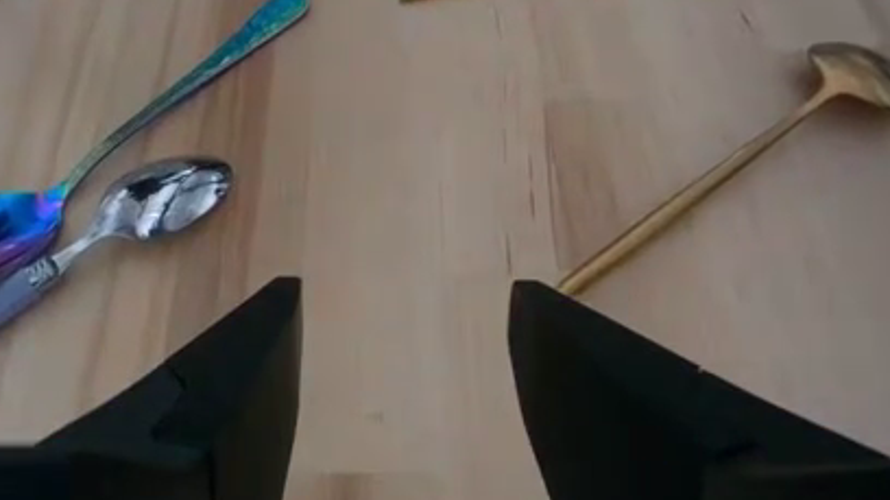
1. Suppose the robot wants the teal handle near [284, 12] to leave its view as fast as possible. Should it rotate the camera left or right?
right
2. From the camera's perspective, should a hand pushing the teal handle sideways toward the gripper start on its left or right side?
left
